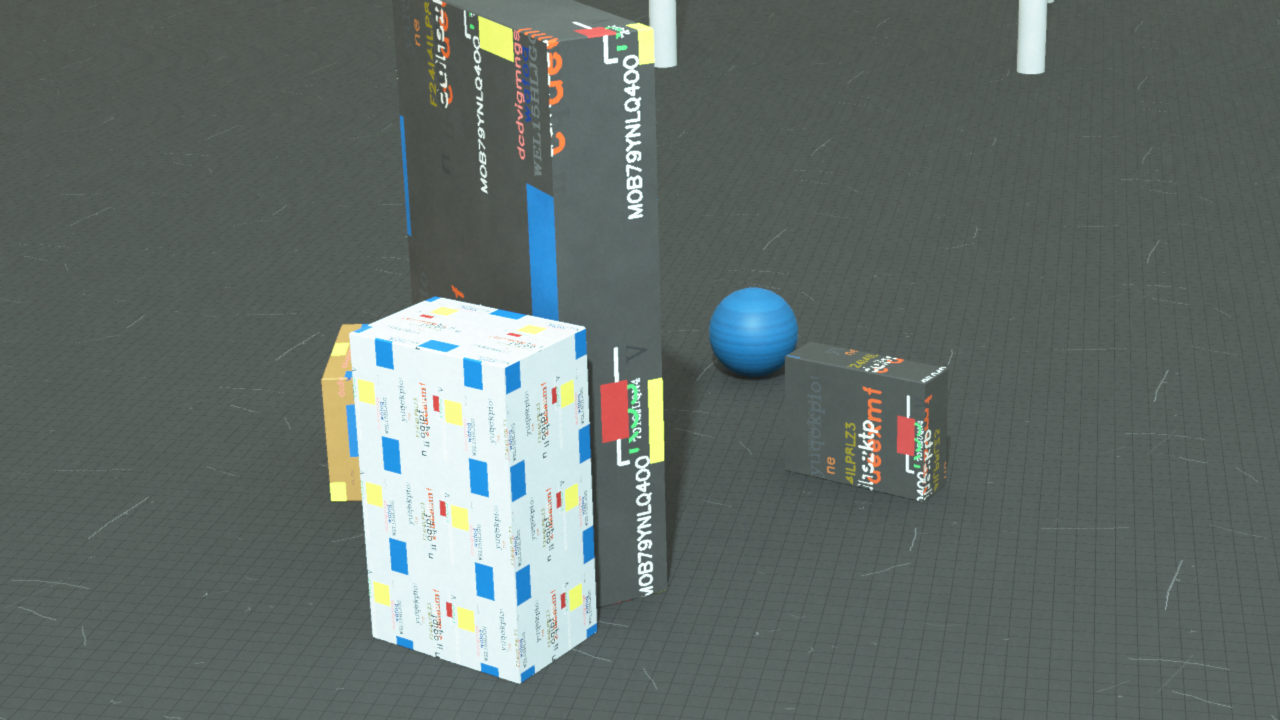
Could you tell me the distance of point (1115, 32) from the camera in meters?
2.35

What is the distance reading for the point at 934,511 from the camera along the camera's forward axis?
1.16 m

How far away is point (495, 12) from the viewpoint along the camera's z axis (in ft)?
3.37

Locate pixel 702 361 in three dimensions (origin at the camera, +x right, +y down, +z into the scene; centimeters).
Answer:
(4.1, 0.1, 139.6)

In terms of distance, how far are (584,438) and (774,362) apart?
0.36 meters

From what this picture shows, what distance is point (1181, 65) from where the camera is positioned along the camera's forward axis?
7.160 ft

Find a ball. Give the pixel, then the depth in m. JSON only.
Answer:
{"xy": [753, 332], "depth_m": 1.333}

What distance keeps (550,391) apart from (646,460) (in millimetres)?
97

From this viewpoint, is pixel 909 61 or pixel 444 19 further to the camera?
pixel 909 61

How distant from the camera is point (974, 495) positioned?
1.18 metres

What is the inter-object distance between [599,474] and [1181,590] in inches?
11.66

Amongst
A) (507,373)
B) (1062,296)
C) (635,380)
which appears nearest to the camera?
(507,373)

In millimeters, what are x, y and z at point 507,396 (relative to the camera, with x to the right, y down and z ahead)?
(-58, 16, 945)

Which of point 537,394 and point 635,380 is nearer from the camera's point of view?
point 537,394

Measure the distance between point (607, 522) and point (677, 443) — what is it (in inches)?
8.63

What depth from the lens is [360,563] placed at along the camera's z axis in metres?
1.12

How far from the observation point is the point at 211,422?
1317 millimetres

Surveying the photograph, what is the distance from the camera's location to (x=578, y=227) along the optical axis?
0.99m
